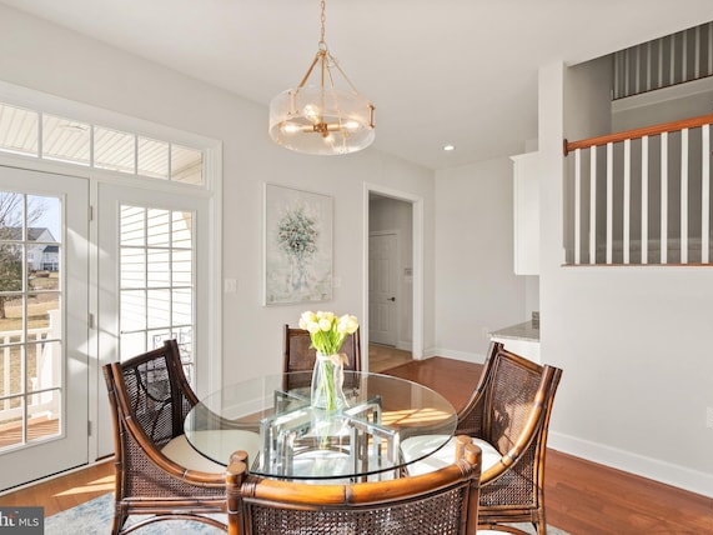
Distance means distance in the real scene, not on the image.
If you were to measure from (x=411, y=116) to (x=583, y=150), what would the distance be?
154 centimetres

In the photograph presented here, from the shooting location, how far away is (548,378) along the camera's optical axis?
1.46m

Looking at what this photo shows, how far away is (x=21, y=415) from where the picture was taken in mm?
2241

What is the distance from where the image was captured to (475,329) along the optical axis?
5.33 meters

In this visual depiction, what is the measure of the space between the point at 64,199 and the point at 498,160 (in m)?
4.65

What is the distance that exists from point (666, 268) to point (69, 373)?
3.72 meters

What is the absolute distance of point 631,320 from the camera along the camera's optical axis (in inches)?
98.5

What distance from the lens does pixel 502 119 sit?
383cm

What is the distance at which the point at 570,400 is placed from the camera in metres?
2.74

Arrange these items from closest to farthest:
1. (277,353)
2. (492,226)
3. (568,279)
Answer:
1. (568,279)
2. (277,353)
3. (492,226)

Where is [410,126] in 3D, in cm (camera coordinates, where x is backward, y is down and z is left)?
(-402, -145, -56)

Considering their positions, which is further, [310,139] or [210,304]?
[210,304]

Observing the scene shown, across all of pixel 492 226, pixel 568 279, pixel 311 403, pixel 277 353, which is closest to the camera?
pixel 311 403

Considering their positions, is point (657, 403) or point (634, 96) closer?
point (657, 403)

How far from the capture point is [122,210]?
2632mm

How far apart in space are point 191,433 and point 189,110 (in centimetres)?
240

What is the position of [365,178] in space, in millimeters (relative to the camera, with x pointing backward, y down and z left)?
(-4535, -1042, -103)

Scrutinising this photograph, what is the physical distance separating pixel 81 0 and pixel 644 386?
3.99 metres

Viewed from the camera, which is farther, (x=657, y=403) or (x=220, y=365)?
(x=220, y=365)

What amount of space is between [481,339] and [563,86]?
132 inches

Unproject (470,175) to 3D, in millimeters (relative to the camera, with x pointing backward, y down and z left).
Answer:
(-5380, -1272, -1576)

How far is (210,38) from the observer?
8.08 feet

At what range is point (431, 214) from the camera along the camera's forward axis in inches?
223
